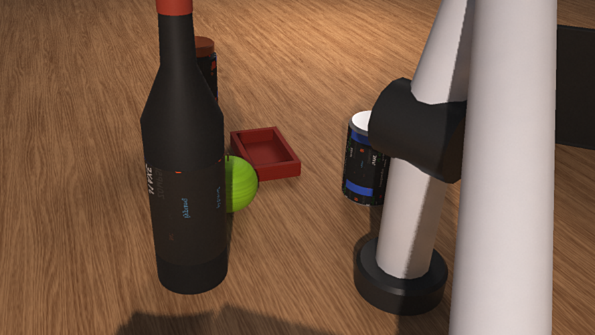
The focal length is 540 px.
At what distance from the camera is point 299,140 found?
2.836ft

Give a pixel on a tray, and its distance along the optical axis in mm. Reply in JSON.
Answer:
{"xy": [266, 152], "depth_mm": 819}

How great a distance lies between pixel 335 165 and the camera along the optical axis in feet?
2.632

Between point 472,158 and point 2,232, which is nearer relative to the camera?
point 472,158

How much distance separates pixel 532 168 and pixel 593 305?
1.108 feet

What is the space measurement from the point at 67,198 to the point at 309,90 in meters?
0.510

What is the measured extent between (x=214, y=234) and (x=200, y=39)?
378 mm

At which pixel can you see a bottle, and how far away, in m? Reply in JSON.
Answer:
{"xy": [184, 161], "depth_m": 0.477}

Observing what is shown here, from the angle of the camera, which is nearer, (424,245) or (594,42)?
(424,245)

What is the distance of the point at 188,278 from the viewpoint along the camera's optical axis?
547mm

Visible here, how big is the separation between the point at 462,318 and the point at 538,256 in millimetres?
56

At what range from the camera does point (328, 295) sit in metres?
0.567

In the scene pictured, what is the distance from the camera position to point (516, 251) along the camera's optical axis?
12.05 inches

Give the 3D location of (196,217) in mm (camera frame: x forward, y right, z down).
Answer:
(511, -96, 48)

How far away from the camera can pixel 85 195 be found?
705 mm

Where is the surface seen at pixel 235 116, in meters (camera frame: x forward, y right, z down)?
(0.929, -0.108, -0.088)

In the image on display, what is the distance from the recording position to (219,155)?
0.500m

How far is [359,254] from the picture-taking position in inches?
22.60

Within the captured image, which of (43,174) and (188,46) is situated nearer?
(188,46)
